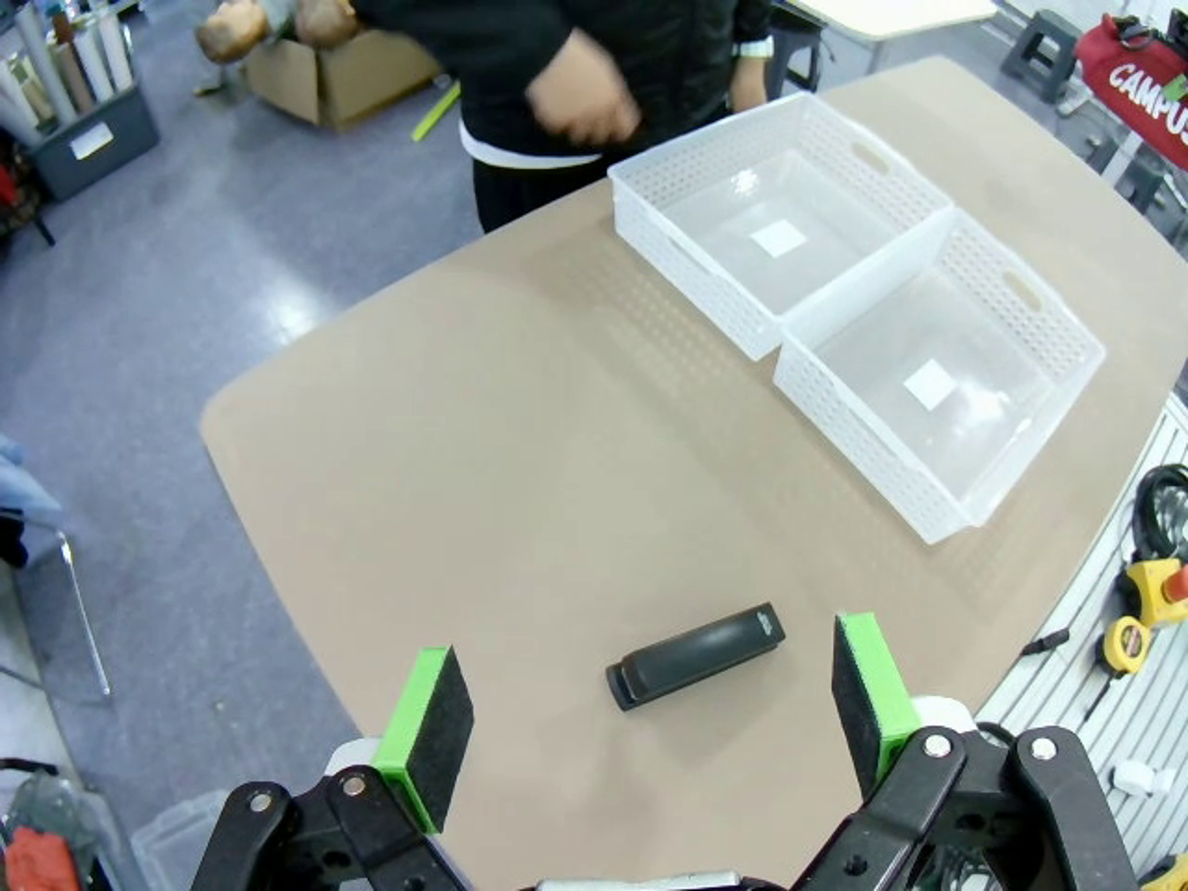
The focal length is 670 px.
longest side of the stapler	12.0 centimeters
true width of the stapler	3.2 centimeters
